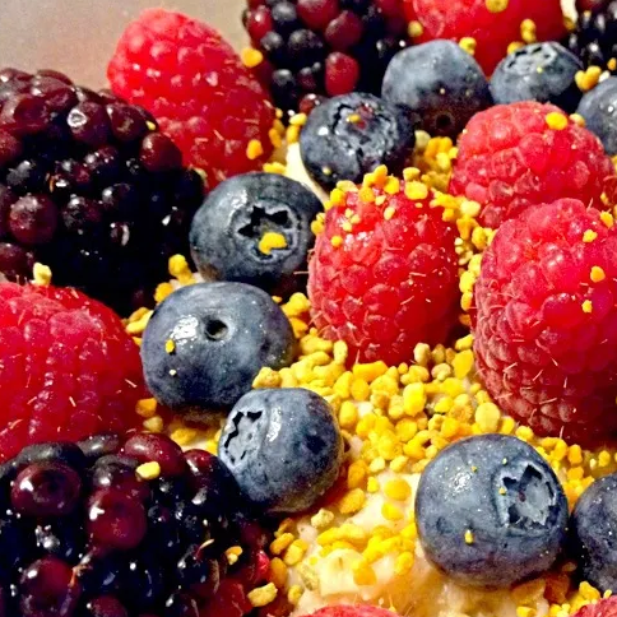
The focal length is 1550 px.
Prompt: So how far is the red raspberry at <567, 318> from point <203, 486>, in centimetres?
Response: About 3.5 centimetres.

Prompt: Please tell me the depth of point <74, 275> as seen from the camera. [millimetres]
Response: About 156 millimetres.

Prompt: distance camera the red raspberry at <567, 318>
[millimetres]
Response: About 136 millimetres.

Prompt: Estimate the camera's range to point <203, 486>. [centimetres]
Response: About 13.5 centimetres.

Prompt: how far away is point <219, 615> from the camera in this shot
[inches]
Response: About 5.3 inches.

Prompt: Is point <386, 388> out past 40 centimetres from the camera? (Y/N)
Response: N.

